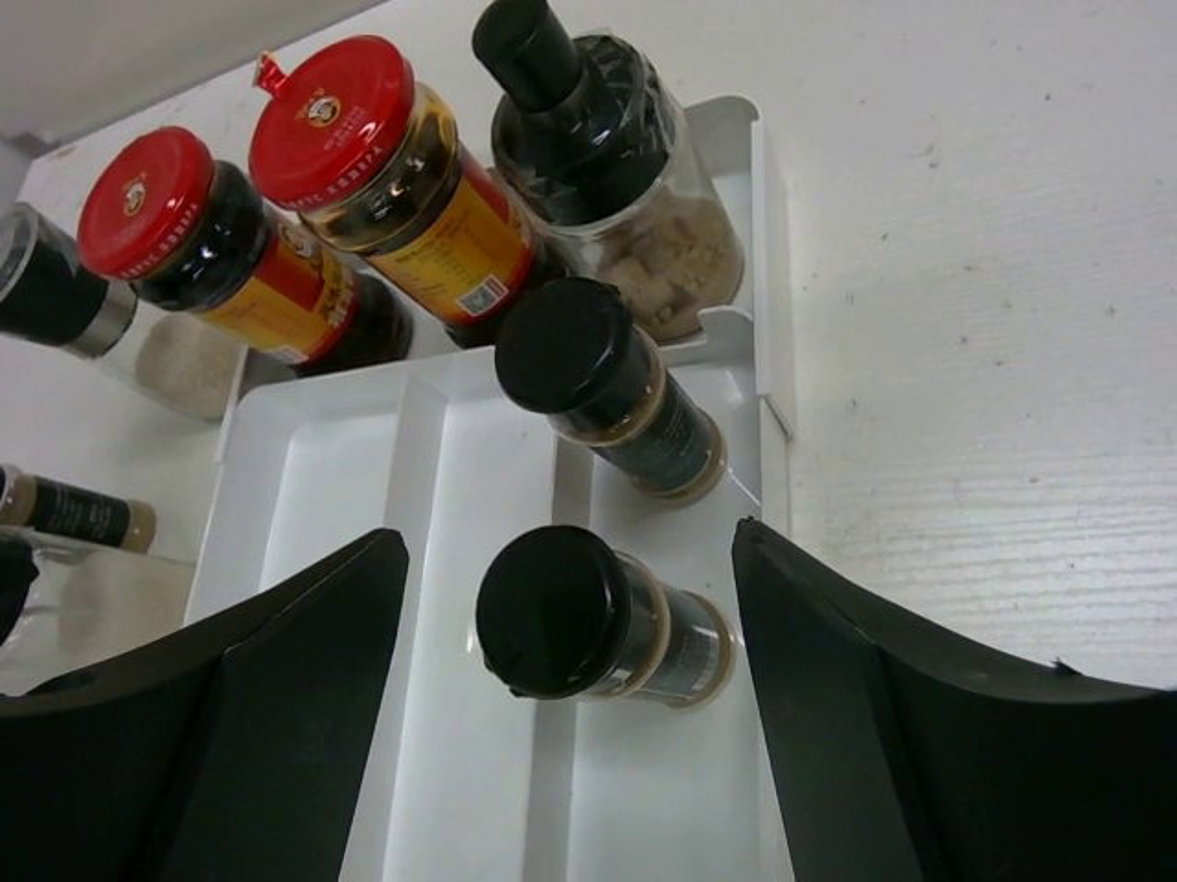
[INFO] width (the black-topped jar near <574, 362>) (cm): 3.6
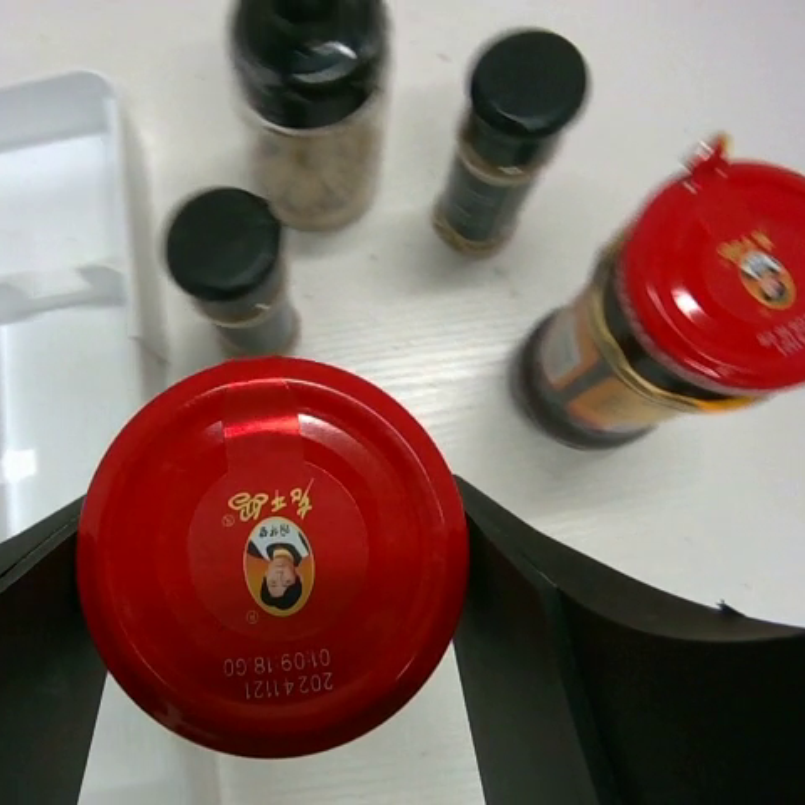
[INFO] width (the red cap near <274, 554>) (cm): 6.4
